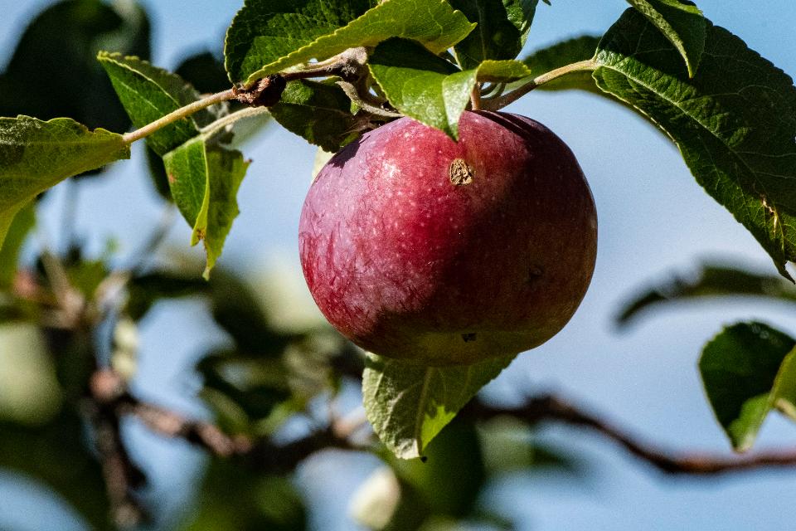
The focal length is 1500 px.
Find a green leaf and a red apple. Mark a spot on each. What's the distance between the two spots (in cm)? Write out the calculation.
Green leaf: at (433, 82), depth ≈ 34.3 cm
Red apple: at (450, 238), depth ≈ 35.4 cm
Offset across the image ≈ 3.6 cm
Depth offset = 35.4 - 34.3 = 1.1 cm
Straight-line distance = √(offset across the image² + depth offset²) = √(3.6² + 1.1²) = 3.8 cm
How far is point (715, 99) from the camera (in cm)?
36.9
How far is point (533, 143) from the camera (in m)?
0.369
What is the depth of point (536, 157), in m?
0.365
